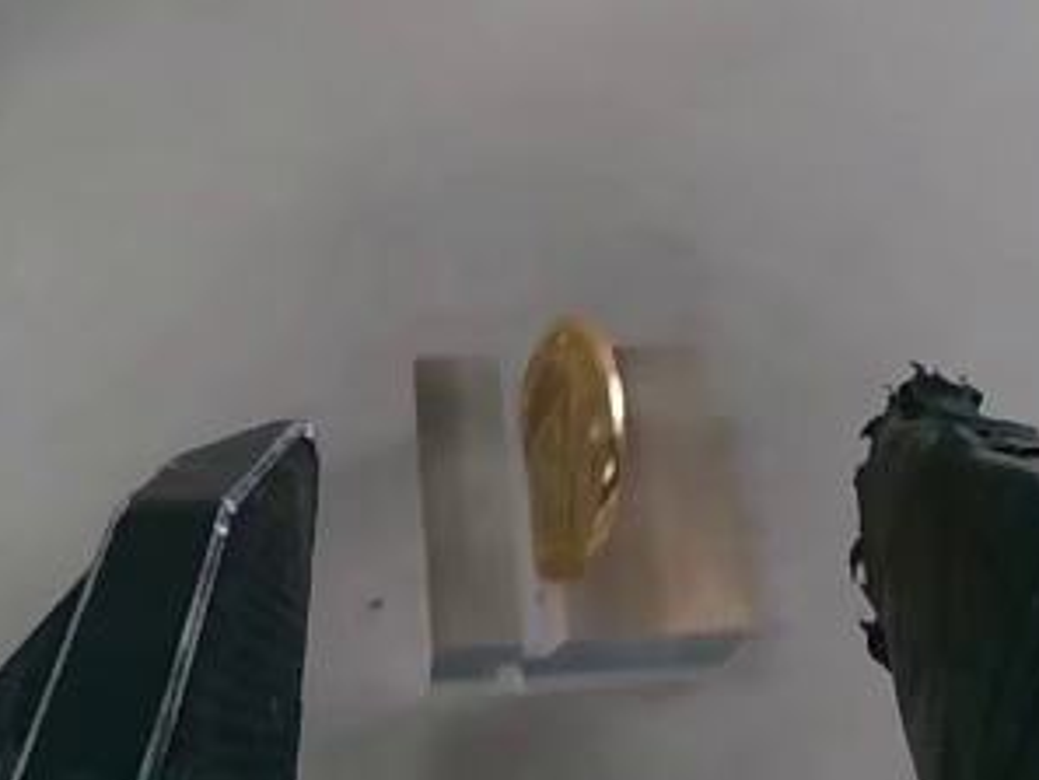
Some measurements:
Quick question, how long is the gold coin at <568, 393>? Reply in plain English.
In real life, the gold coin at <568, 393> is about 2.3 cm long.

